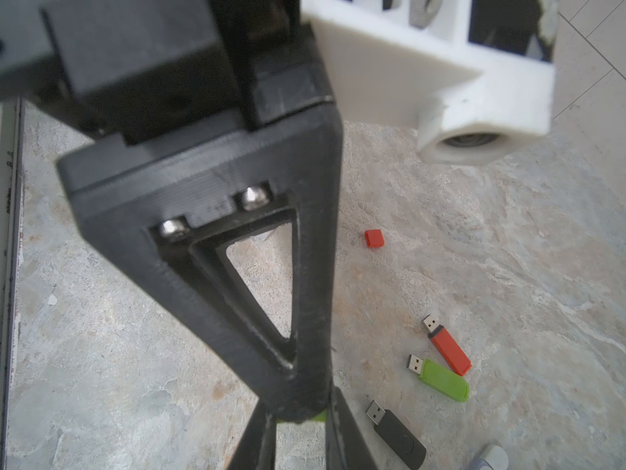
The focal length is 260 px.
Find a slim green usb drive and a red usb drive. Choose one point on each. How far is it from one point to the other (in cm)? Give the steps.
Slim green usb drive: pixel (434, 376), depth ~ 23.2 cm
Red usb drive: pixel (440, 337), depth ~ 24.7 cm
Gap across the image ~ 3.0 cm
Depth gap = 24.7 - 23.2 = 1.5 cm
Straight-line distance = sqrt(gap across the image**2 + depth gap**2) = sqrt(3.0**2 + 1.5**2) = 3.4 cm
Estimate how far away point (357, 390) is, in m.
0.225
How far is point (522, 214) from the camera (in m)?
0.338
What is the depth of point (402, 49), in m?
0.062
